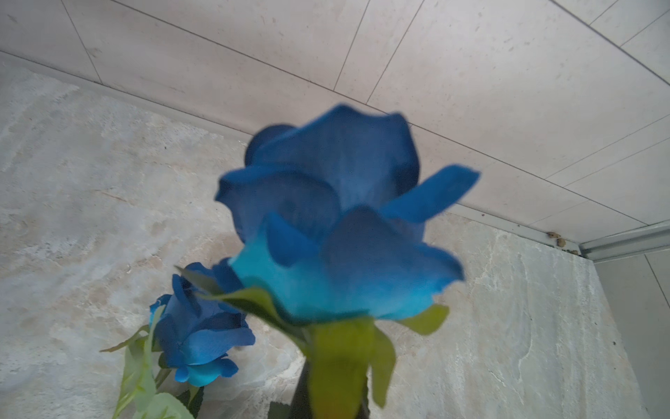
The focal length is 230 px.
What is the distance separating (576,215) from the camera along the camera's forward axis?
0.368 meters

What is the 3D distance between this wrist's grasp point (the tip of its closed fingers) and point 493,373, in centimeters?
28.0

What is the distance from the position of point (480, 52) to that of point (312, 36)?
138mm

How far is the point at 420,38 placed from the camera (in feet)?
0.612

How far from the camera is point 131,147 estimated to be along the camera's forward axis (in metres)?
0.233

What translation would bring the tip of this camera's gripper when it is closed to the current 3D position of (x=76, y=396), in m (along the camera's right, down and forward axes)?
(-0.169, 0.060, 0.061)

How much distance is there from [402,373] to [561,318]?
0.927 ft

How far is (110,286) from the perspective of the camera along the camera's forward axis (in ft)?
0.607

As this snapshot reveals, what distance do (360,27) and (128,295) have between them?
0.270m

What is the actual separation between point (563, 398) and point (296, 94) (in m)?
0.455

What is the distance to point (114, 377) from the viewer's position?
0.166 meters

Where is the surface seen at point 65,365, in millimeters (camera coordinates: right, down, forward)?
(-180, 94, 161)

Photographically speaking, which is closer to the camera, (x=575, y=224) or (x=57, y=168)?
(x=57, y=168)

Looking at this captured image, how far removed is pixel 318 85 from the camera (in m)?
0.227

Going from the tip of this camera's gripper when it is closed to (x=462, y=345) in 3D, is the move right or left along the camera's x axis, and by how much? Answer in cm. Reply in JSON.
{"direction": "right", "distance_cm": 15.4}

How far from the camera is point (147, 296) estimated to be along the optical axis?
190mm

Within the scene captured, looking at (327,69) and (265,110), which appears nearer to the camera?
(327,69)

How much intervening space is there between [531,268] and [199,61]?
1.621ft

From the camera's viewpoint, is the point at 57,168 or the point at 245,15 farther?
the point at 57,168

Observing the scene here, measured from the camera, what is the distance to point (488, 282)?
0.314 metres

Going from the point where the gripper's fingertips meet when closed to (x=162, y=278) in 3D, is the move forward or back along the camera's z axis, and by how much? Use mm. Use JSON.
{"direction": "forward", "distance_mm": 103}

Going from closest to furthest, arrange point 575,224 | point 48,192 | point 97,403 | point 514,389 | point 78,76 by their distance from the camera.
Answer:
point 97,403 < point 48,192 < point 78,76 < point 514,389 < point 575,224

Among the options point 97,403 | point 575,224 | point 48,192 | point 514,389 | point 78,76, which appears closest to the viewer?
point 97,403

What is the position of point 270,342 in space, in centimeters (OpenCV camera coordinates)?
(-4.9, 10.1, 20.5)

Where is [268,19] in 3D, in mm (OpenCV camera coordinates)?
(-46, -146, 184)

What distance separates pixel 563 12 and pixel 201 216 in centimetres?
32.5

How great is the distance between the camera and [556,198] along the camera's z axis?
338mm
